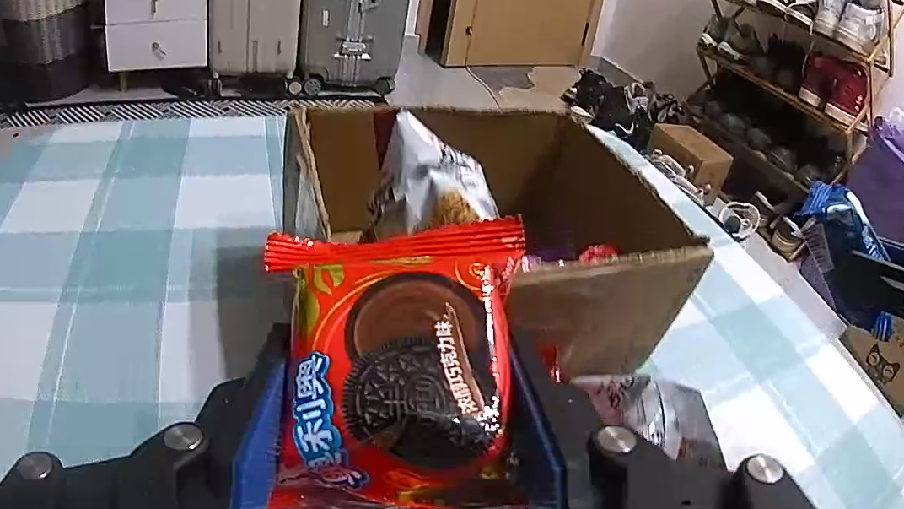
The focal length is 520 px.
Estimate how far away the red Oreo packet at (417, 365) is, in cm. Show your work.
Physical span ≈ 4.6 cm
Edge pixels: (291, 368), (508, 363)
Apparent span = √((508 − 291)² + (368 − 363)²) = 217 px
Depth = focal length × physical span / apparent span = 520 × 4.6 / 217 = 11.0 cm
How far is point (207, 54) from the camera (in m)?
1.65
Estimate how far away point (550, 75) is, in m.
2.45
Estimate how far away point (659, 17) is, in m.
2.22
